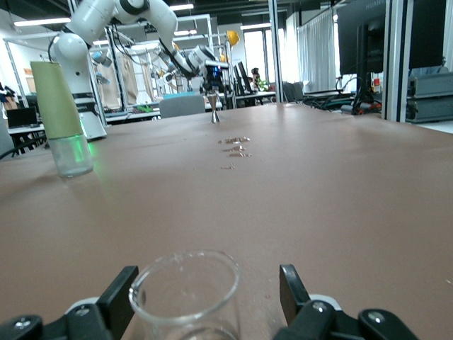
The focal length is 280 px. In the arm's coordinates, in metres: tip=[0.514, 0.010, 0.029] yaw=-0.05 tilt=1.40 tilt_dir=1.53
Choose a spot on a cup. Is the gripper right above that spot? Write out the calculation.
Cup: at (182, 297)
Going straight down, the gripper lands at: (216, 313)
Error right in the image ≈ -0.025 m
Error up in the image ≈ 0.021 m
Image right, in the arm's axes = (cos(yaw), sin(yaw)) = (cos(-0.05), sin(-0.05)) = (0.999, -0.050)
Image up, in the arm's axes = (-sin(yaw), cos(yaw)) = (0.050, 0.999)
Move = error right × image right + error up × image up = -0.025 × (0.999, -0.050) + 0.021 × (0.050, 0.999) = (-0.024, 0.022) m
New position = tip + move = (0.514, 0.010) + (-0.024, 0.022) = (0.490, 0.032) m
Length of the move = √((-0.024)² + 0.022²) = 0.033 m
Lined up (within 0.02 m)? 0.033 ≥ 0.02, so no
